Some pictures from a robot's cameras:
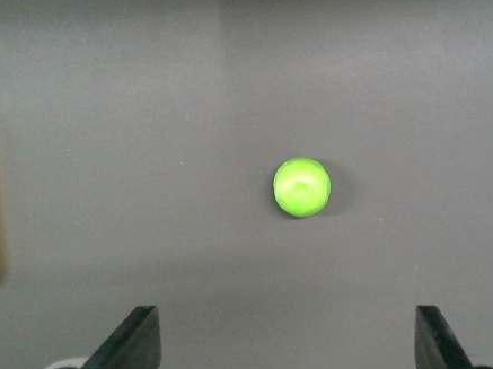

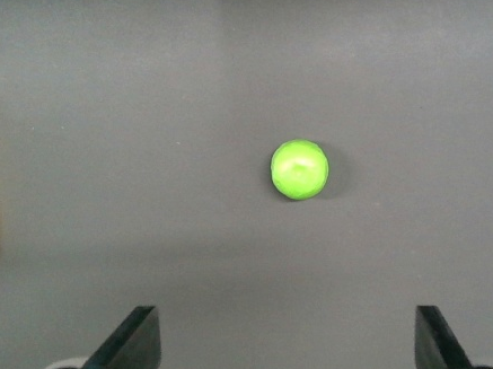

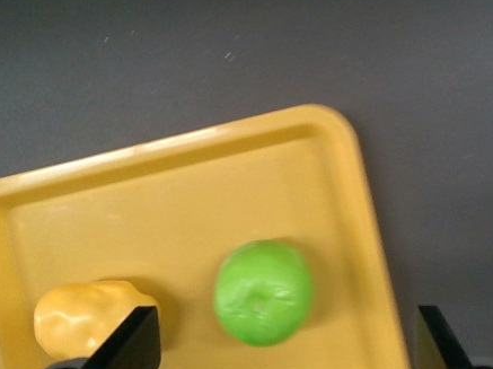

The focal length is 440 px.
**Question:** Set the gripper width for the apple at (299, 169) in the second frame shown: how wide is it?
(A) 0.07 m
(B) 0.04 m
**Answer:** A

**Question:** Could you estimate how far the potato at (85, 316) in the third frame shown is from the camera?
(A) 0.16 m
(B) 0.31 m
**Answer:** B

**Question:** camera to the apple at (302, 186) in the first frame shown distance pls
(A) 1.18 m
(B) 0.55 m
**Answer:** B

